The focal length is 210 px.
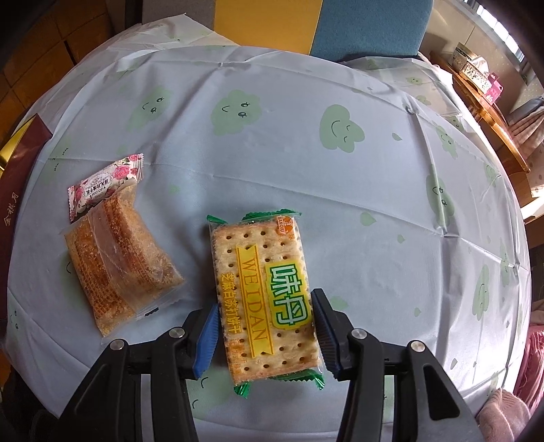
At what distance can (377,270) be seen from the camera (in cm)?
13.0

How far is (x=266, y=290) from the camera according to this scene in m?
0.10

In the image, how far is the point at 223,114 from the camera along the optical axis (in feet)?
0.53

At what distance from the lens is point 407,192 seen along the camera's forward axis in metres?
0.15

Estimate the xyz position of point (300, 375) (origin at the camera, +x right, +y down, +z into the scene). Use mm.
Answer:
(17, 73, 93)

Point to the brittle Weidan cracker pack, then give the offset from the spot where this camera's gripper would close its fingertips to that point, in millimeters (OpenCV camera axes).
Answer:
(264, 292), offset (-3, -9, -27)

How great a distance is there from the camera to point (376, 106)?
7.24 inches

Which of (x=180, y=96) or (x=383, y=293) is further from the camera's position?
(x=180, y=96)

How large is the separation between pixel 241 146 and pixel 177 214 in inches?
2.81

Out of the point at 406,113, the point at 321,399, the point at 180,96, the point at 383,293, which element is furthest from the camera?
the point at 406,113

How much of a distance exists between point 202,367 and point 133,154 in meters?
0.17

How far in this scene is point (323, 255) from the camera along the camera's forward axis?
130 millimetres

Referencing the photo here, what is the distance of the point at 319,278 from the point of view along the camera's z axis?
12.5 cm

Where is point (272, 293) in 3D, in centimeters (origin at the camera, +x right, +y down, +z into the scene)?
(0.2, 2.8, 10.2)

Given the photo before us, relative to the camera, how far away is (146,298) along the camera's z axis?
4.06 inches

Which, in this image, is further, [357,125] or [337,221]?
[357,125]

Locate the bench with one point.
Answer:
(481, 105)

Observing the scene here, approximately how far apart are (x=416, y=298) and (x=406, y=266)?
2.7cm

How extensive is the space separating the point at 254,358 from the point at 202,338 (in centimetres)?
3.3
